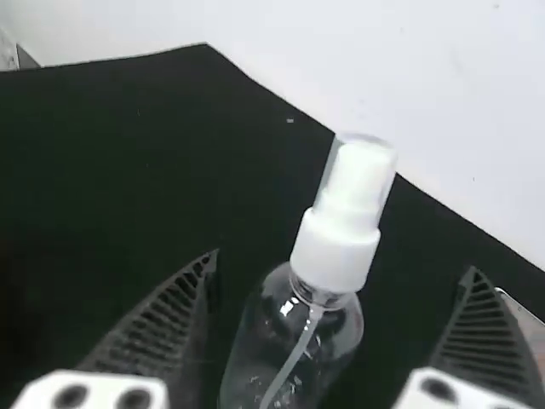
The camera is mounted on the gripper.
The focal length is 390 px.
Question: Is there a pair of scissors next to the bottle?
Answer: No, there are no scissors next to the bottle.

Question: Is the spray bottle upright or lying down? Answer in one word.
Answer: Upright

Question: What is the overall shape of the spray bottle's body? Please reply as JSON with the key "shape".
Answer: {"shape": "cylindrical"}

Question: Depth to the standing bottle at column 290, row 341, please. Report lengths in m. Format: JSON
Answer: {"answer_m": 0.117}

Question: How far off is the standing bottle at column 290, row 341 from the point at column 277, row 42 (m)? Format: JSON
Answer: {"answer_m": 0.392}

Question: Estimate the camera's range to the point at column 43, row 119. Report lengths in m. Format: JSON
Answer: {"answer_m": 0.322}

